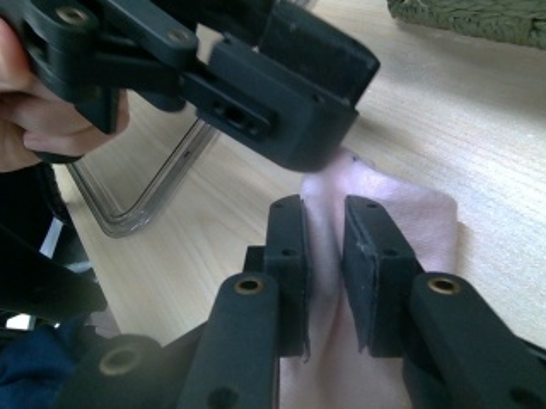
- range to pixel (77,28) (metres): 0.08
- farther from lens, pixel (456,152) or pixel (7,307): pixel (7,307)
- farther item, pixel (263,28) vs pixel (244,210): pixel (244,210)
- pixel (408,67) depth estimate (metres): 0.15
- line length pixel (77,28) to pixel (408,67) (metres): 0.12
